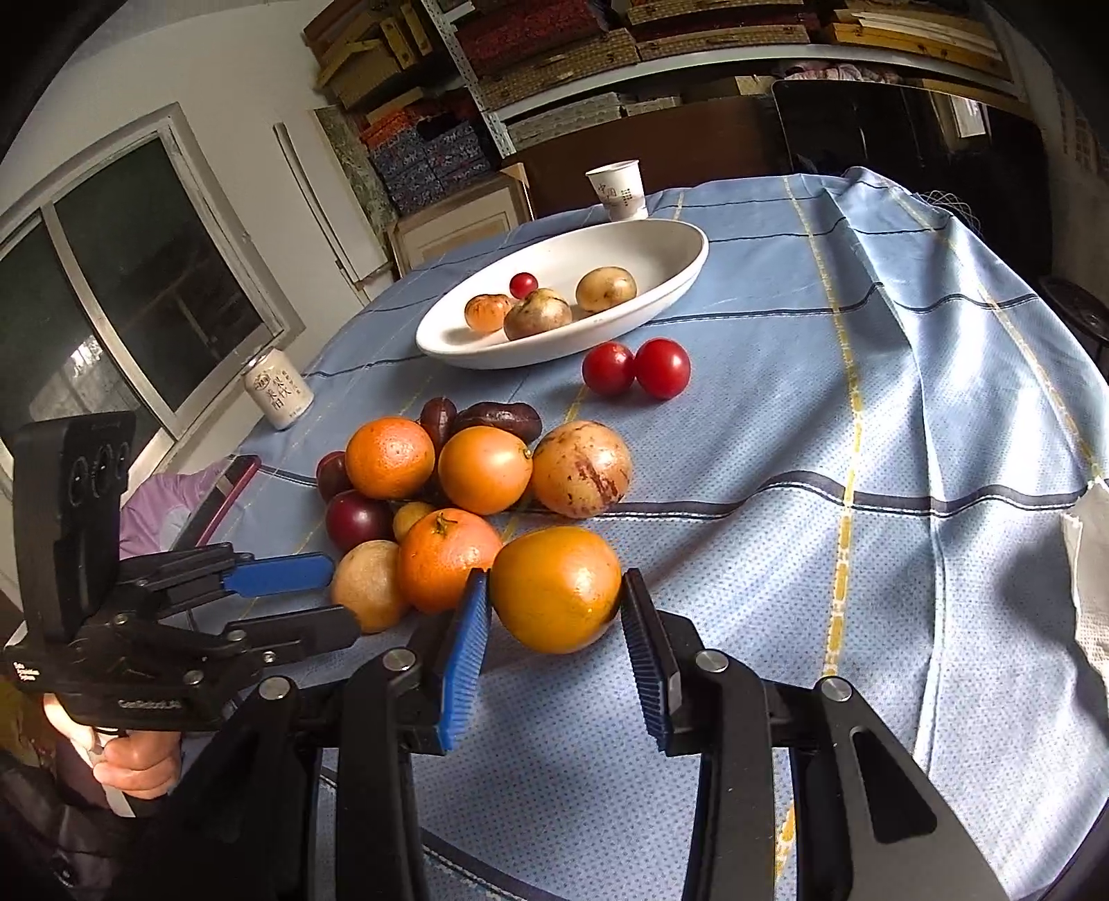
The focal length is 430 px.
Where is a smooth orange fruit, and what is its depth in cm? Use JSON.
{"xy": [552, 580], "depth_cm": 10.8}
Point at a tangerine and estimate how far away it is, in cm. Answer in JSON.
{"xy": [452, 543], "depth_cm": 15.6}
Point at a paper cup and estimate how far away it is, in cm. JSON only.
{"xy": [617, 183], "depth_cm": 44.9}
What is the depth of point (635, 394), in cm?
23.5
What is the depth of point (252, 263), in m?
1.093
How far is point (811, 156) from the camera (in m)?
0.765
